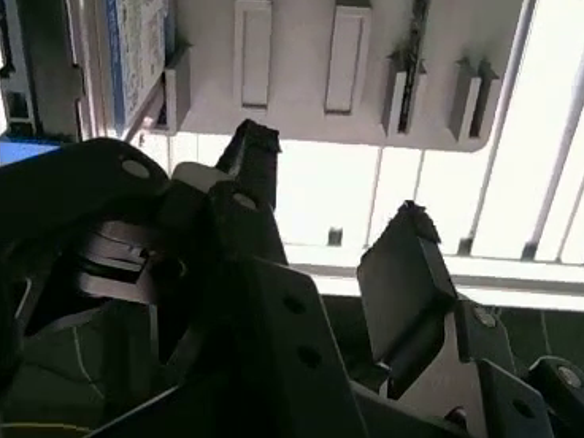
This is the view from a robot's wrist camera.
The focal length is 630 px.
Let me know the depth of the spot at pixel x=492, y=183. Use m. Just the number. 0.363
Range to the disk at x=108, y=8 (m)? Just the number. 0.196
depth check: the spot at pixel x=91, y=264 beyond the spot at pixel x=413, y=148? No.
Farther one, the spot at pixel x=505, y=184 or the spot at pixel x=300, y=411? spot at pixel x=505, y=184
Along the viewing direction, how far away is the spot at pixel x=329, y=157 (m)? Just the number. 0.358
